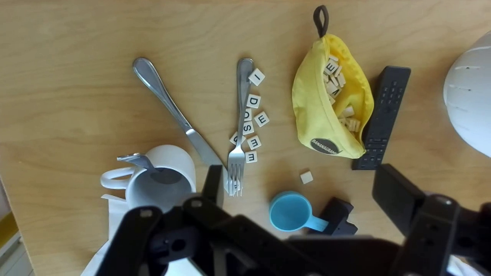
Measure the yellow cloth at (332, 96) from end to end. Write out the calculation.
Physical span ≈ 16.3 cm
Opposite edges: (322, 152), (343, 42)
Span in pixels = sqrt((343 - 322)^2 + (152 - 42)^2) = 112 px
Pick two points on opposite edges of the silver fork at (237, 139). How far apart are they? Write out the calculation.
Physical span ≈ 22.1 cm
Opposite edges: (233, 195), (245, 58)
Span in pixels = sqrt((245 - 233)^2 + (195 - 58)^2) = 138 px
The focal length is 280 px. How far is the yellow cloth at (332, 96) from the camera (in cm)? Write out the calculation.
Distance = focal length * physical span / span in pixels = 280 * 16.3 / 112 = 40.8 cm
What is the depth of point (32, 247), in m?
0.44
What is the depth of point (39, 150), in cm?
39.5
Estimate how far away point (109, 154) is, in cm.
41.5
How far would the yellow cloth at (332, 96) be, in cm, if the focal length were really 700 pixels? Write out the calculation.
Distance = focal length * physical span / span in pixels = 700 * 16.3 / 112 = 101.9 cm
